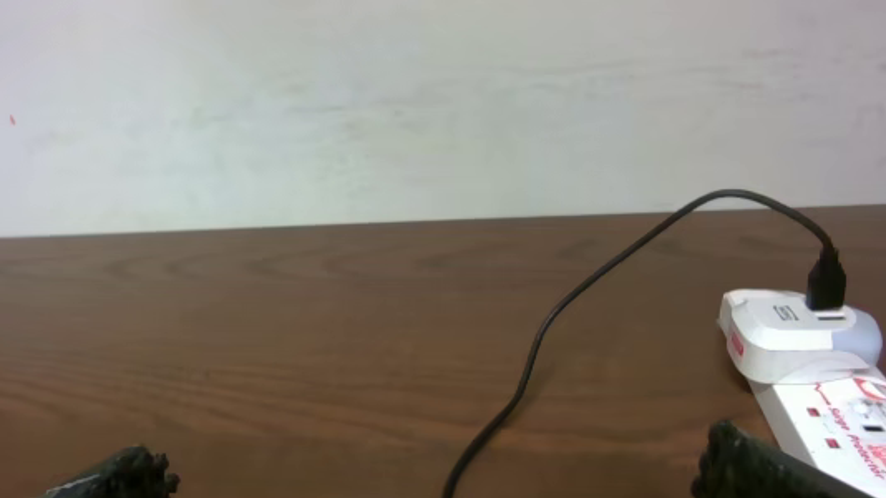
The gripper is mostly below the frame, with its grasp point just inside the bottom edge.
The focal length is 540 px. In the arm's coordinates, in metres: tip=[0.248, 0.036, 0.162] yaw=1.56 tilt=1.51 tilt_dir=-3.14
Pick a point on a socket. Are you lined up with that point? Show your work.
Socket: pixel (853, 409)
Spot straight below the gripper: below the image
Gap right in the image: about 0.210 m
Gap up in the image: about 0.153 m
Image right, in the arm's axes = (cos(yaw), sin(yaw)) = (cos(1.56), sin(1.56)) = (0.011, 1.000)
Image up, in the arm's axes = (-sin(yaw), cos(yaw)) = (-1.000, 0.011)
Move = gap right * image right + gap up * image up = 0.210 * (0.011, 1.000) + 0.153 * (-1.000, 0.011) = (-0.151, 0.212) m
Target = tip + move = (0.248, 0.036) + (-0.151, 0.212) = (0.097, 0.248) m
Length of the move = sqrt((-0.151)^2 + 0.212^2) = 0.260 m
Lined up (within 0.02 m)? 0.260 >= 0.02, so no
